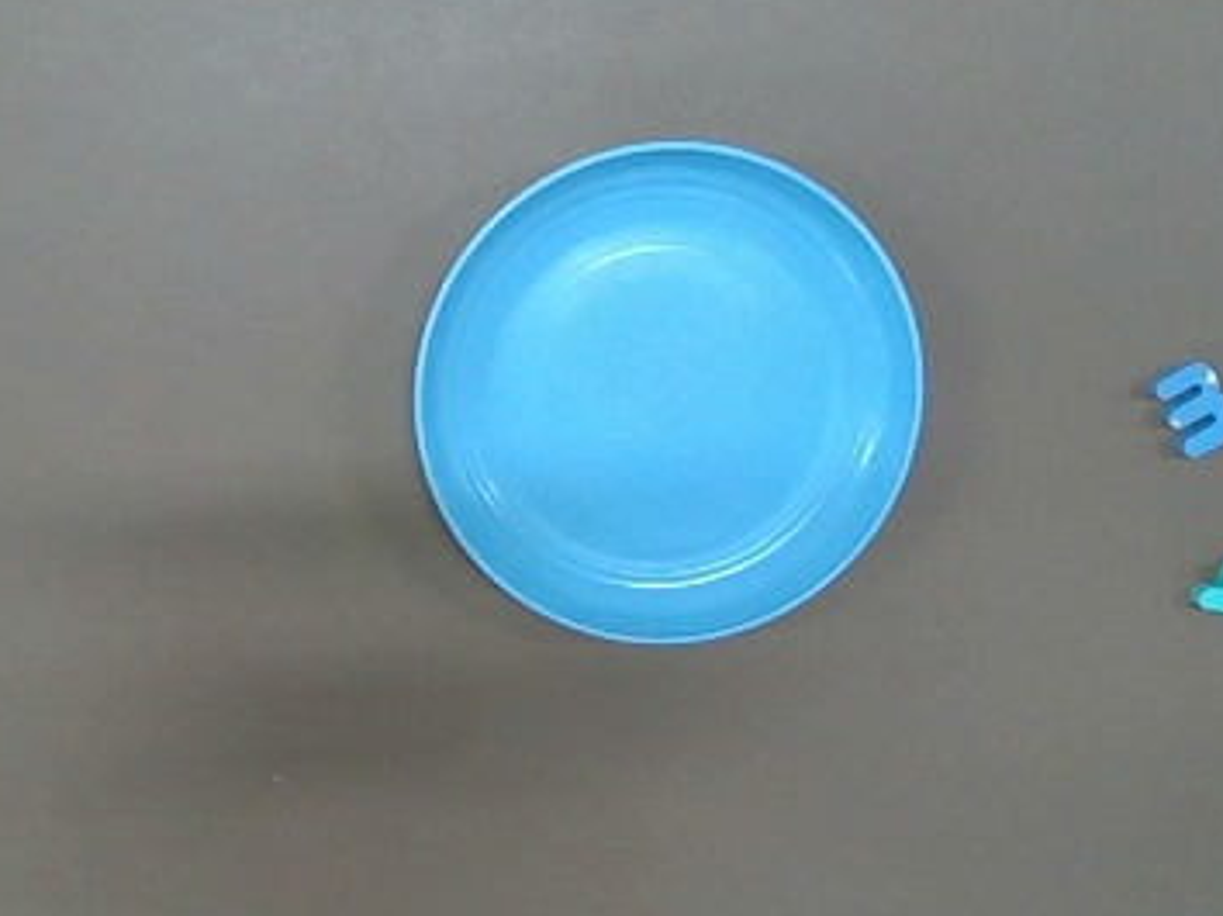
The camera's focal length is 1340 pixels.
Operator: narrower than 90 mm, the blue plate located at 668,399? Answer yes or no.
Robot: no
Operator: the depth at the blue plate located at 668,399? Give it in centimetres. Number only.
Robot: 53.5
